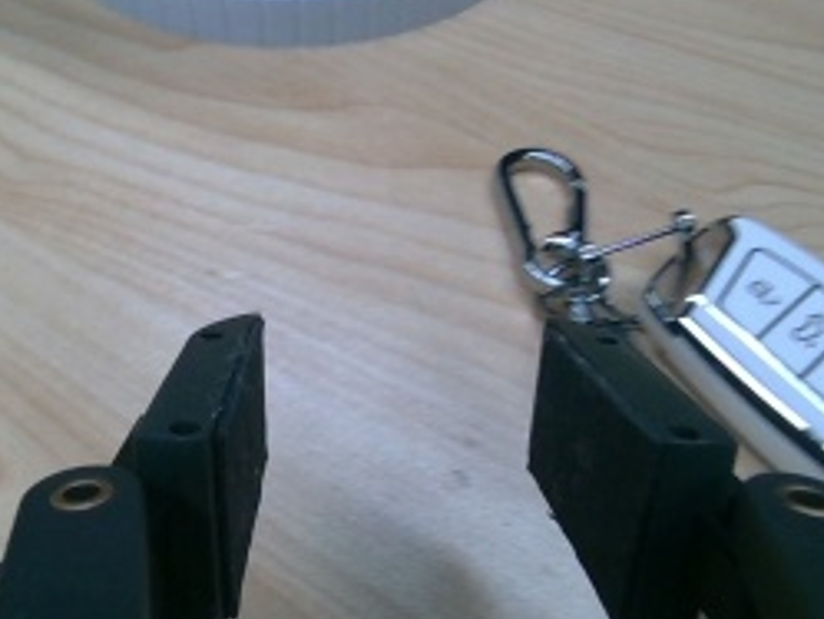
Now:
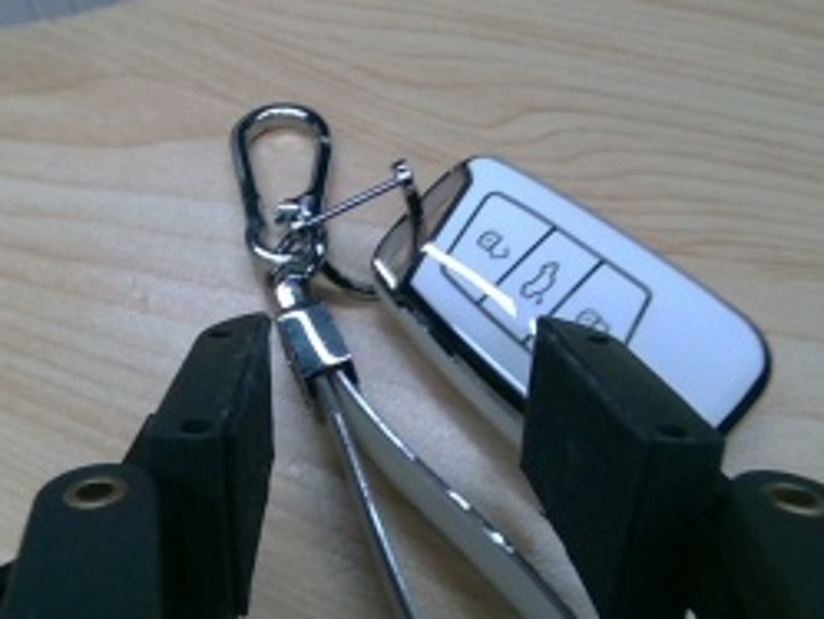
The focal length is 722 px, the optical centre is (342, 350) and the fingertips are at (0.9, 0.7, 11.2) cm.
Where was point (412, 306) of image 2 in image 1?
[684, 337]
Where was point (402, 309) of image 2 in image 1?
[675, 339]
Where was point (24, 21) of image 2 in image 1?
[286, 46]
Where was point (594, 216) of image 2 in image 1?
out of view
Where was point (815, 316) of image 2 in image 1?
out of view
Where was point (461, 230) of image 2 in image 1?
[732, 276]
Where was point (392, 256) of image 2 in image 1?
[665, 292]
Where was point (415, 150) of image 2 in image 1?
[653, 204]
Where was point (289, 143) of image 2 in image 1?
[540, 184]
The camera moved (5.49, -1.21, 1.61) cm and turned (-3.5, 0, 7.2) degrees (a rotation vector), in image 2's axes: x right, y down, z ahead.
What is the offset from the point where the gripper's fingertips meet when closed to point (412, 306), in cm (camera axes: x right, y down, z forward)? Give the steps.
Match in image 1: (684, 337)
Lens distortion: small
Without the rotation = (684, 337) rotated by (3.5, 0, -7.2) degrees = (679, 250)
Shift in x = 679 - 412 = 267 px
Pixels from centre = 679 - 342 = 337 px
Depth = (focal length * move right - pixels from centre * move ahead) / shift = (722 * 5.49 - 337 * 1.61) / 267 = (3963.78 - 542.57) / 267 = 3421.21 / 267 = 12.8 cm
Right of the camera = (x - centre x) * depth / focal length = (412 - 342) * 12.8 / 722 = 1.2 cm
Down from the camera = (y - centre y) * depth / focal length = (306 - 350) * 12.8 / 722 = -0.8 cm
Offset = (right, down, depth) - fingertips = (1.2, -0.8, 12.8) - (0.9, 0.7, 11.2) = (0.3, -1.5, 1.6) cm
Would closing now pinch that exact spot? no
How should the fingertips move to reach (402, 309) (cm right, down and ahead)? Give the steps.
Match in image 1: (675, 339)
Lens distortion: small
Without the rotation = (675, 339) rotated by (3.5, 0, -7.2) degrees = (670, 253)
Shift in x = 670 - 402 = 268 px
Pixels from centre = 670 - 342 = 328 px
Depth = (focal length * move right - pixels from centre * move ahead) / shift = (722 * 5.49 - 328 * 1.61) / 268 = (3963.78 - 528.08) / 268 = 3435.7 / 268 = 12.8 cm
Right of the camera = (x - centre x) * depth / focal length = (402 - 342) * 12.8 / 722 = 1.1 cm
Down from the camera = (y - centre y) * depth / focal length = (309 - 350) * 12.8 / 722 = -0.7 cm
Offset = (right, down, depth) - fingertips = (1.1, -0.7, 12.8) - (0.9, 0.7, 11.2) = (0.2, -1.4, 1.6) cm
Would closing now pinch that exact spot? no
